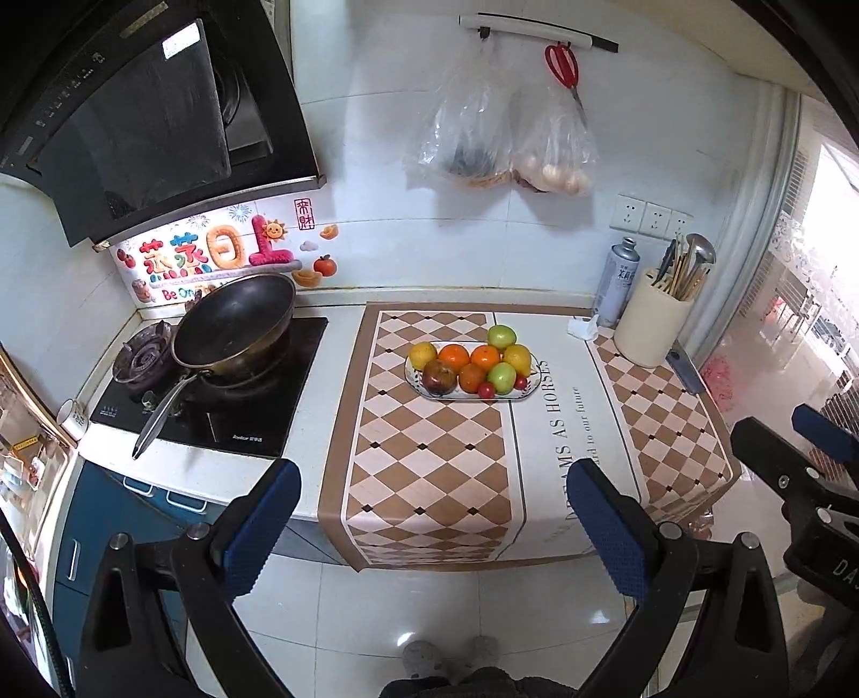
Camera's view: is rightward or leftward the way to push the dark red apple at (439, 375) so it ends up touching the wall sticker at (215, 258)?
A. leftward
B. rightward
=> A.
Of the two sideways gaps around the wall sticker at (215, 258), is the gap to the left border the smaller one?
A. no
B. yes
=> B.
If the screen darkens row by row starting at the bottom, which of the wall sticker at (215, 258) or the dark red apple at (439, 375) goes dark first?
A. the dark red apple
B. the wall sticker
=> A.
